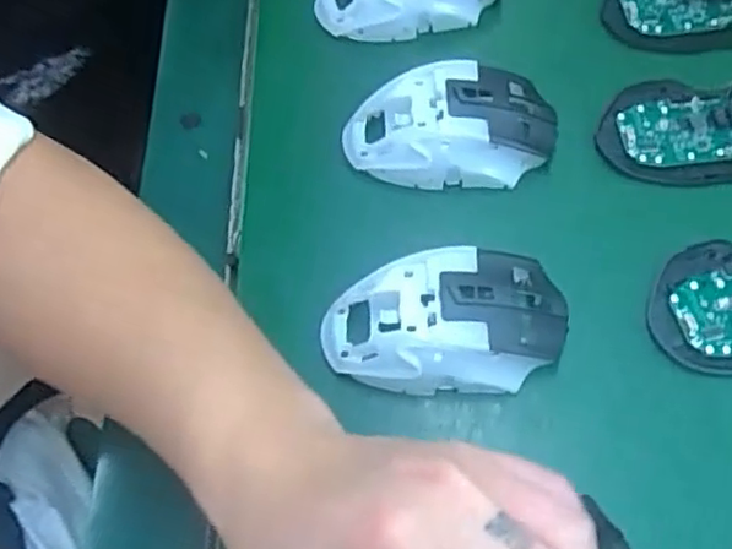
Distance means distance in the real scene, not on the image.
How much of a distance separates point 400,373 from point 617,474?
4.43 inches

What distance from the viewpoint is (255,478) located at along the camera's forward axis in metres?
0.26

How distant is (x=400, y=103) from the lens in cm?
43.6

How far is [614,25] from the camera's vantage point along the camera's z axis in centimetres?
48.6

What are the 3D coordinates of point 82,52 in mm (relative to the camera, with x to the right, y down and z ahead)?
(-217, -174, 652)

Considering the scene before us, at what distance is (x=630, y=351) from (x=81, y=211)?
0.26 metres

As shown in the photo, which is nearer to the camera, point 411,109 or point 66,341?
point 66,341

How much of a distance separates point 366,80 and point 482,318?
206 millimetres

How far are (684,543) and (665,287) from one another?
0.13 meters

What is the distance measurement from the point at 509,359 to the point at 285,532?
0.15m

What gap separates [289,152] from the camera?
546mm

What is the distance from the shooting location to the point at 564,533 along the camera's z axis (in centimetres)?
23.7

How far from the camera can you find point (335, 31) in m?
0.50

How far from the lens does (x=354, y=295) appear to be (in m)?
0.39

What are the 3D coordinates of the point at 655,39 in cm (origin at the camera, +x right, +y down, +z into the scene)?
(18.3, -14.8, 47.4)

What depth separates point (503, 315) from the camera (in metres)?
0.36

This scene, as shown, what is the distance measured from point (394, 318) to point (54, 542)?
220mm

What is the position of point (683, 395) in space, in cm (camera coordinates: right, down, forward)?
(15.6, 5.9, 36.4)

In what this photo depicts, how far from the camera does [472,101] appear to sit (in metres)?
0.42
